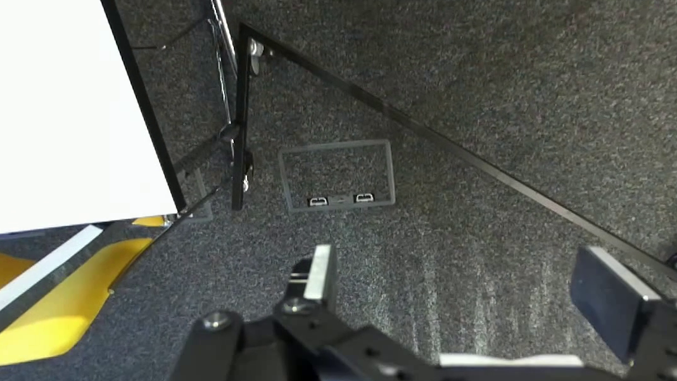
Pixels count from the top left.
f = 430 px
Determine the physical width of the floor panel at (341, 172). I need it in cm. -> 21.9
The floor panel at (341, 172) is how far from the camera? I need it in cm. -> 133.5
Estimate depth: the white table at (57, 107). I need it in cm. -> 52.0
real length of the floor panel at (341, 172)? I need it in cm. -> 35.2
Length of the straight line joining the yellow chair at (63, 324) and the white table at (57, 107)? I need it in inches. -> 14.1
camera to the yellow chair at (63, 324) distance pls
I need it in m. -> 0.680
